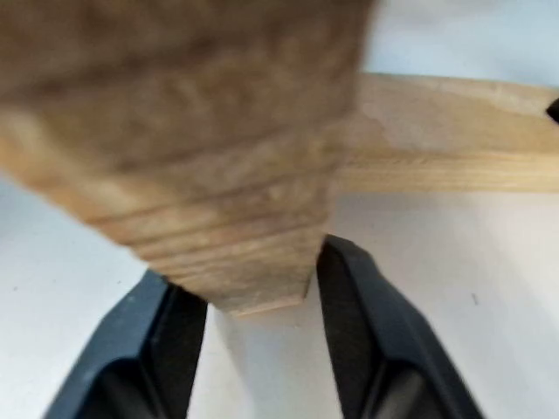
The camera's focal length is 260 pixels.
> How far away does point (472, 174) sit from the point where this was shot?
0.115 m
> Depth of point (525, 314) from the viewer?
0.098 m
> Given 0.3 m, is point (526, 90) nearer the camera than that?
yes
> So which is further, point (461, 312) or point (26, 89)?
point (461, 312)
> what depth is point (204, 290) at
0.071 m
